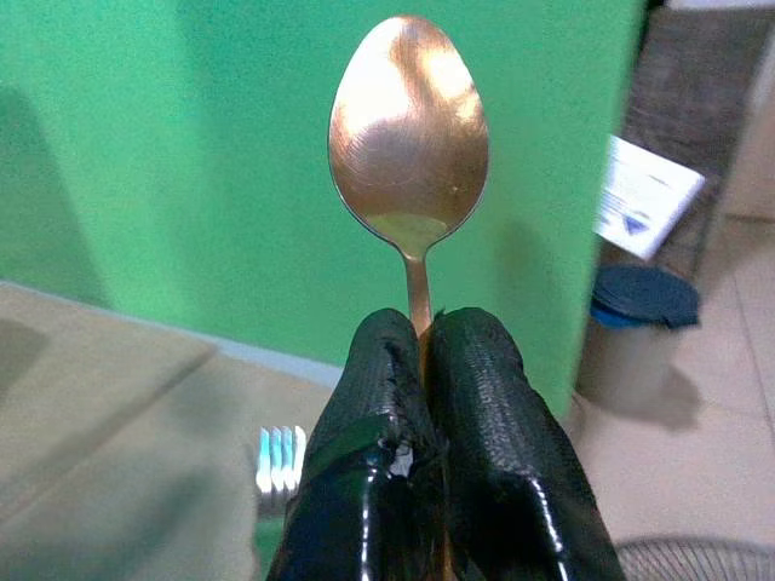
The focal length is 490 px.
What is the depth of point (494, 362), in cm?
7.4
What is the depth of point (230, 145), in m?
0.27
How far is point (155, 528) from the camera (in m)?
0.24
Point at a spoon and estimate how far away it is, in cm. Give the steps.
Location: (411, 127)
Edges: (349, 208), (488, 133)
Size in pixels = √((488 − 349)² + (208 − 133)²) = 158 px
Actual size ≈ 3.8 cm
Depth = focal length × actual size / size in pixels = 490 × 3.8 / 158 = 11.8 cm
